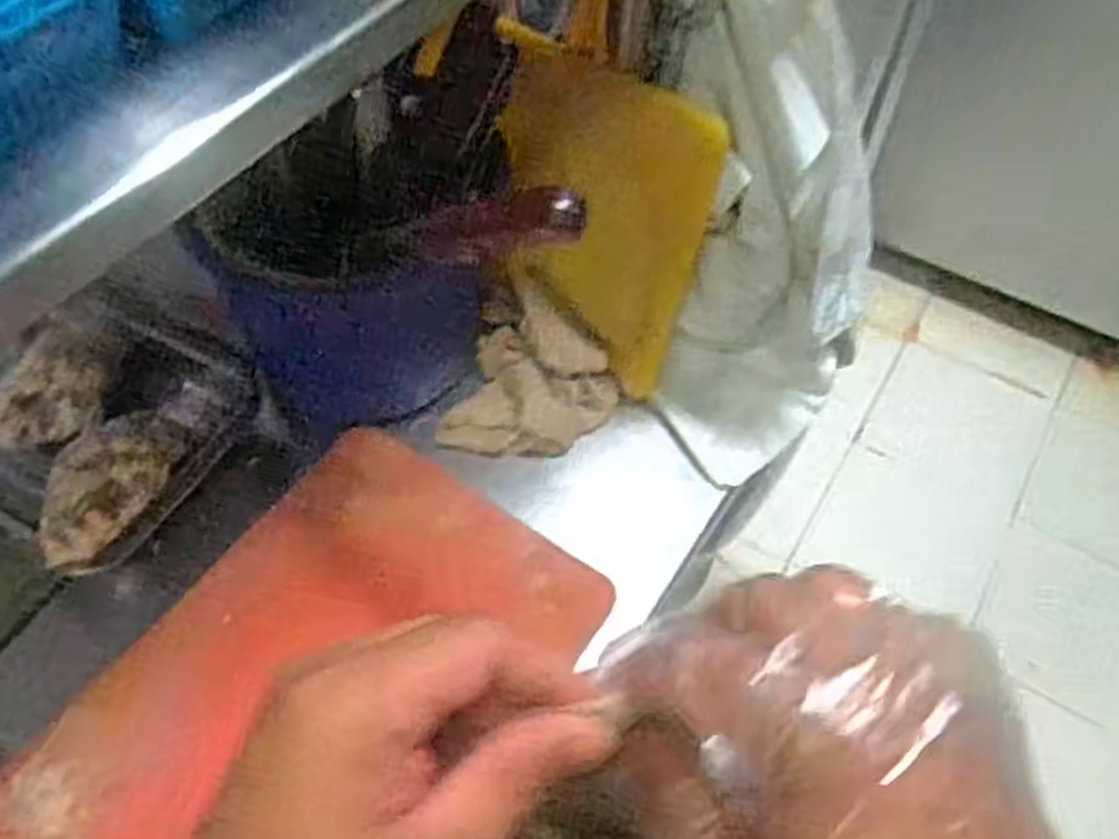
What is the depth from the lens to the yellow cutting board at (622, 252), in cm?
69.4
